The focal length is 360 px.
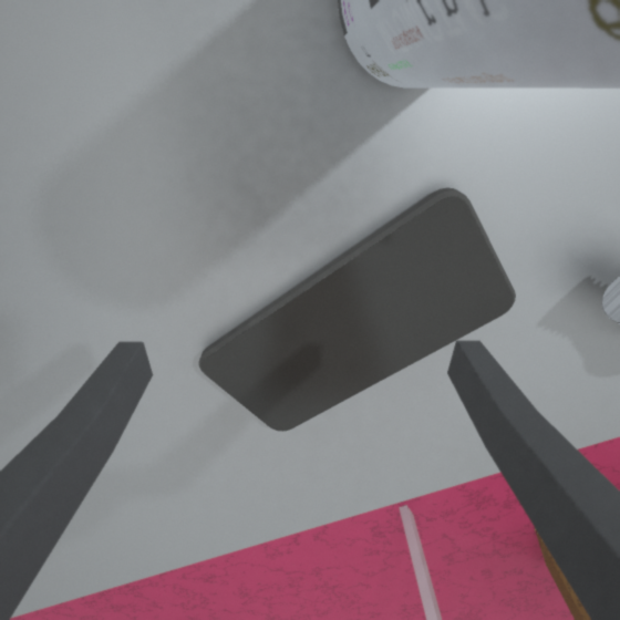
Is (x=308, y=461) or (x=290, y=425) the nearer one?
(x=290, y=425)

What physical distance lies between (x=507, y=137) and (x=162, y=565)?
1.304 feet

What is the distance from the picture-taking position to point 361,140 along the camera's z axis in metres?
0.14

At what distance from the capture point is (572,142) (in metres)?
0.14

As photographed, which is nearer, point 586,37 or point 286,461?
point 586,37

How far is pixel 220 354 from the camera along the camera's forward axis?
0.18 metres

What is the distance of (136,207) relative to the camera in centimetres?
15.1

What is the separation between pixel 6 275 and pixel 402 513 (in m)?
1.52

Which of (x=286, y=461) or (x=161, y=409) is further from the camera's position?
(x=286, y=461)

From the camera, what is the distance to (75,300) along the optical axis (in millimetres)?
174

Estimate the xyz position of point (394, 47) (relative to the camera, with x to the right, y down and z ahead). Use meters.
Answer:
(0.018, -0.057, 0.078)

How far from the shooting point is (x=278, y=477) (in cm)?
25.3

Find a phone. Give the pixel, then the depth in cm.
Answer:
[365, 314], 17.4 cm

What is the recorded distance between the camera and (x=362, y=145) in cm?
14.1

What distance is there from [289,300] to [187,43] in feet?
0.34

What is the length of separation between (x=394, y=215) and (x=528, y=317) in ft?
0.31

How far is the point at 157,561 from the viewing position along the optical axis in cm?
31.1

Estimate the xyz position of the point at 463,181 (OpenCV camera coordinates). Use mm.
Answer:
(64, -54, 150)
